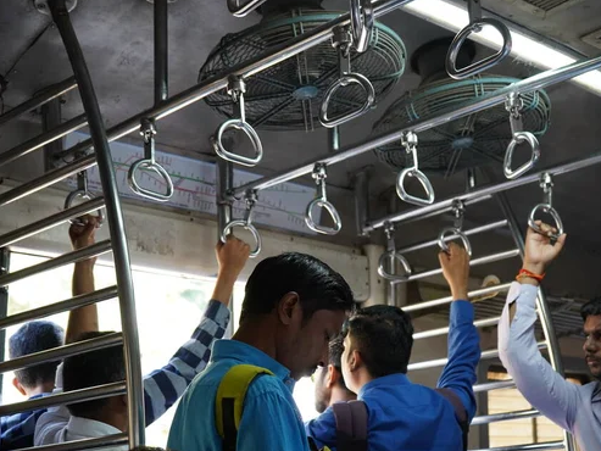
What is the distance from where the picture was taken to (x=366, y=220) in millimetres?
5277

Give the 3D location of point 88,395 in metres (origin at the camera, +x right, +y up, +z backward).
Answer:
(-0.65, -0.52, -2.96)

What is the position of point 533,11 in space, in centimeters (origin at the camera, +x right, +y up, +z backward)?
(89, 82, -370)

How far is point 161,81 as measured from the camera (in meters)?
3.55

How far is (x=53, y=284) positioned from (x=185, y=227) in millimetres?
718

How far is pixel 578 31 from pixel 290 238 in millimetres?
2068

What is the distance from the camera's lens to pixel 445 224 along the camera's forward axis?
250 inches

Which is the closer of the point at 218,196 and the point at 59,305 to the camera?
the point at 59,305

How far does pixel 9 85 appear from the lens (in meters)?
4.31

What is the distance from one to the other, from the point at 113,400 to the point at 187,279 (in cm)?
173

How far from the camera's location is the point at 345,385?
3912mm

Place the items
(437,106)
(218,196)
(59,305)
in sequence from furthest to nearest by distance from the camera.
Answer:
(218,196), (437,106), (59,305)

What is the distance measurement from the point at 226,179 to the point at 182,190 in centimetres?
28

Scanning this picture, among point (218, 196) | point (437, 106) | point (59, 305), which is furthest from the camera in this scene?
point (218, 196)

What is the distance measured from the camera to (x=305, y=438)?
2242mm

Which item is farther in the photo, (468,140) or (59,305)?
(468,140)

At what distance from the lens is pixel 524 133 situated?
3.24 meters

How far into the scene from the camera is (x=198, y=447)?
2254 millimetres

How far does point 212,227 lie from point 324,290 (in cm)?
266

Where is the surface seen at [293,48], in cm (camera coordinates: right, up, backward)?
(-2, 55, -298)

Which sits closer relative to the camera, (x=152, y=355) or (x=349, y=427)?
(x=349, y=427)

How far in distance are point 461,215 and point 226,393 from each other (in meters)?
2.46

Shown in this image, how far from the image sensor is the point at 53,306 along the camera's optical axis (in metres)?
3.20
